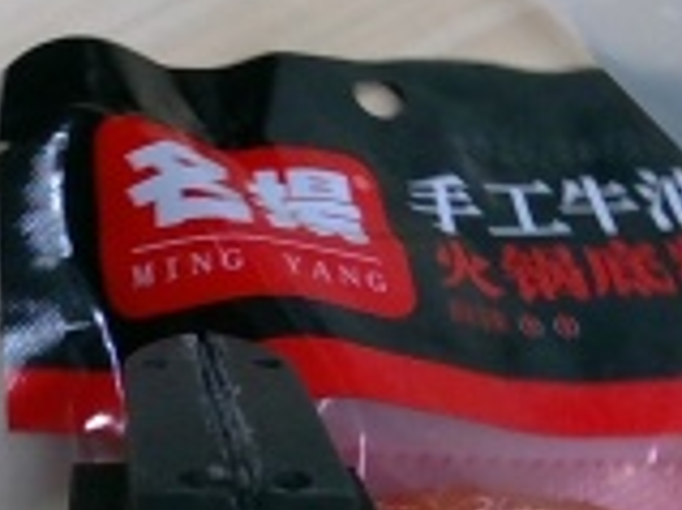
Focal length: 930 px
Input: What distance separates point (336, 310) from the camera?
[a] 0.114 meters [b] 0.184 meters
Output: a
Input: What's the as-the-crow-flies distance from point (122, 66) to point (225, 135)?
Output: 0.019 meters
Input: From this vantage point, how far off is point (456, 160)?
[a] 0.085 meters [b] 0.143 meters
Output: b
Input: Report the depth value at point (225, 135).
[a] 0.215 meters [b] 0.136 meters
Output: b
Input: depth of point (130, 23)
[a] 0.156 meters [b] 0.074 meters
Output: a
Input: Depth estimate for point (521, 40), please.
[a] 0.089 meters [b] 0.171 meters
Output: b
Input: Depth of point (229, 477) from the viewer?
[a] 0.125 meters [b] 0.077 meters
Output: b
